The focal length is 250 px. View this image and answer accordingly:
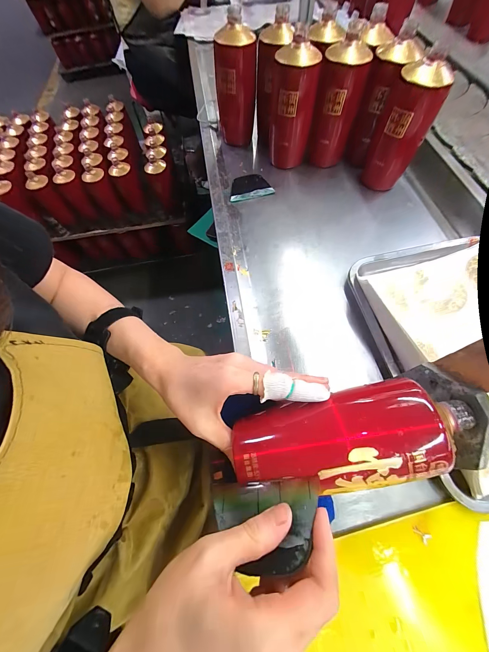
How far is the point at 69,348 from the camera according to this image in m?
0.193

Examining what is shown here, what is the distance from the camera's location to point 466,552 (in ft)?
0.846

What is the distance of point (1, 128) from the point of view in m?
1.047

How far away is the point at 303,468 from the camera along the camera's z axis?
0.205 meters

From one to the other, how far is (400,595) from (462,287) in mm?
408

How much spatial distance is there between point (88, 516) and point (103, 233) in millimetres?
1109

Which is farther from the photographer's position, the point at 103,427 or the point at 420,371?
the point at 420,371

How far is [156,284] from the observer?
1254 millimetres

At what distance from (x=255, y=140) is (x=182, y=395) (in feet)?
2.181

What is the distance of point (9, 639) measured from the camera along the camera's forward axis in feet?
0.422

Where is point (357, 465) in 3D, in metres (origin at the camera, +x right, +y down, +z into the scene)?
(0.087, 0.108, 0.197)

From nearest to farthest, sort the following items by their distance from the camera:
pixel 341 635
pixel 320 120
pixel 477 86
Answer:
pixel 341 635 < pixel 320 120 < pixel 477 86

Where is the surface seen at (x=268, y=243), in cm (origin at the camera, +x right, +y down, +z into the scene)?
(4.4, -15.1, 46.6)

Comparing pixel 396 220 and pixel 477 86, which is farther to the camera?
pixel 477 86

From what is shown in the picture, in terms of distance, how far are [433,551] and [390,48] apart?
2.463 feet

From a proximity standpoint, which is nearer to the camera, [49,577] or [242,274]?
[49,577]

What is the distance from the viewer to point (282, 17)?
463 millimetres

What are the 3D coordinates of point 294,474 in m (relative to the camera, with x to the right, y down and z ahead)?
(0.040, 0.120, 0.205)

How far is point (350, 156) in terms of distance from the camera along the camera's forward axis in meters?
0.575

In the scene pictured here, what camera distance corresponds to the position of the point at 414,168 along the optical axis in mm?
565

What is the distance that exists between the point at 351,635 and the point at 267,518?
18.7 cm

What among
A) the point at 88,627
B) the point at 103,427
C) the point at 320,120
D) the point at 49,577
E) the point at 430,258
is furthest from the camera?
the point at 320,120

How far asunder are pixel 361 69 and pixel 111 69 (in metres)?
2.447
